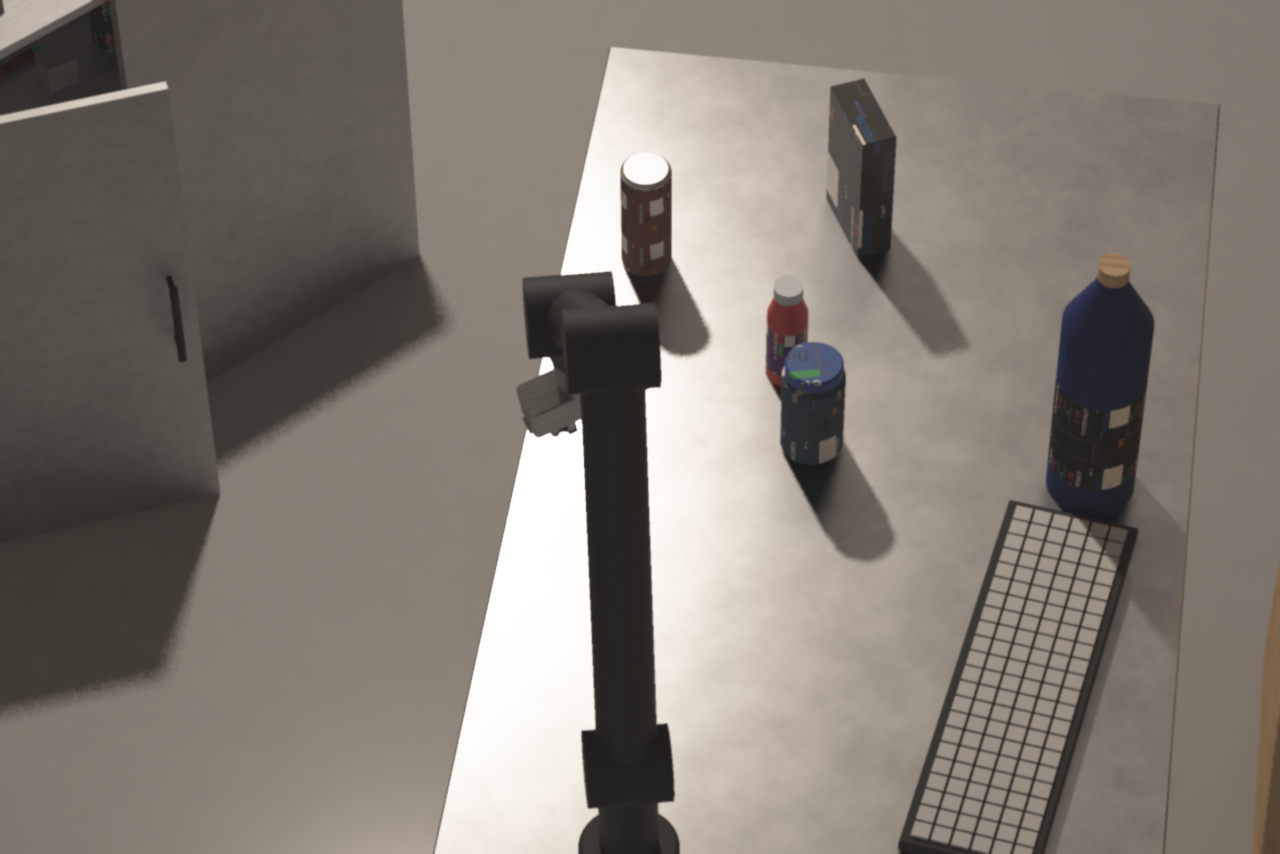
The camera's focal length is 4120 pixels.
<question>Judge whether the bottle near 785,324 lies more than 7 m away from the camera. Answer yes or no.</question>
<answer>No.</answer>
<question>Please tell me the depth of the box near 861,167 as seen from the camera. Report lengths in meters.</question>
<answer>4.19 m.</answer>
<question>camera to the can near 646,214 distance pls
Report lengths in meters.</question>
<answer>4.20 m.</answer>
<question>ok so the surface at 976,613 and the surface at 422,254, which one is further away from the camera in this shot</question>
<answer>The surface at 422,254.</answer>
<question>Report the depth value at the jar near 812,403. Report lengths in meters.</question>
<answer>4.03 m.</answer>
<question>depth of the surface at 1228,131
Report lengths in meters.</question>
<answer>5.76 m.</answer>
